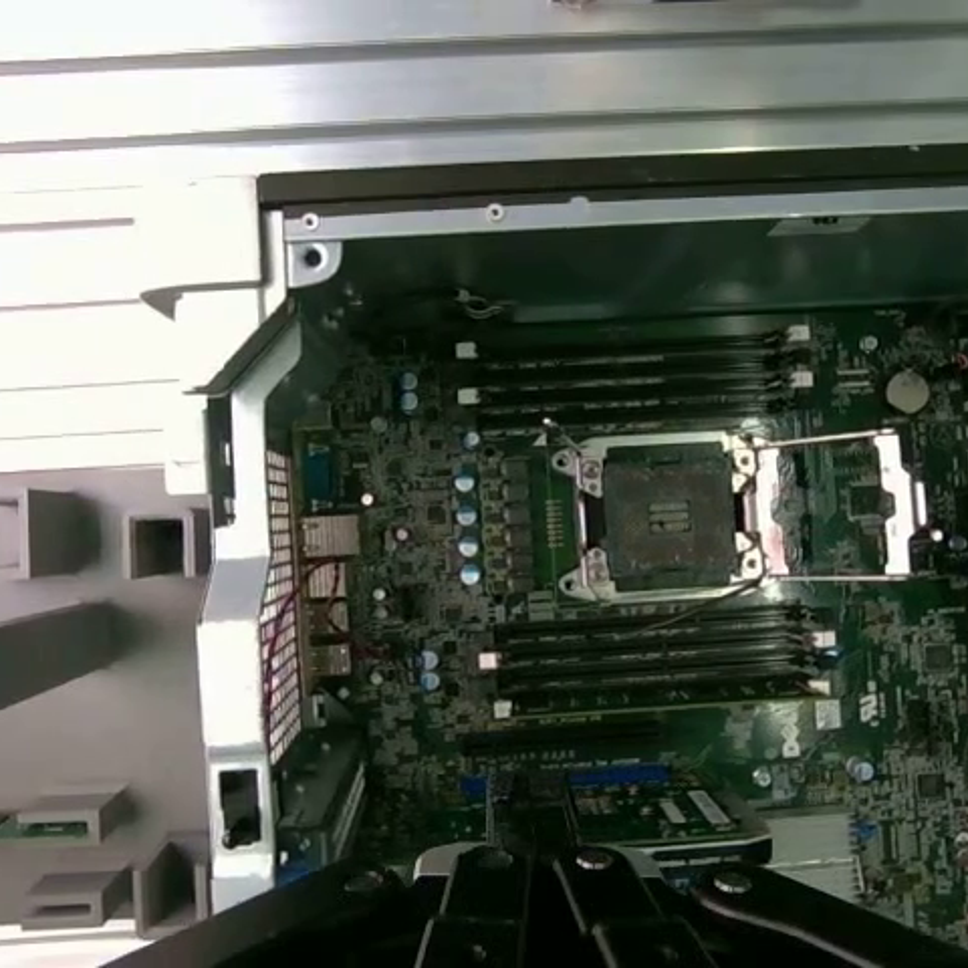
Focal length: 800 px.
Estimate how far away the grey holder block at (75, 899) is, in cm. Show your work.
Real span ≈ 2.2 cm
Opposite edges: (72, 873), (78, 925)
Apparent span = √((78 − 72)² + (925 − 873)²) = 52 px
Distance from the camera = focal length × real span / apparent span = 800 × 2.2 / 52 = 33.8 cm
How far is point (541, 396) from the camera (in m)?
0.36
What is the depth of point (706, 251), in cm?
27.4
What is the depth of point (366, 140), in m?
0.39
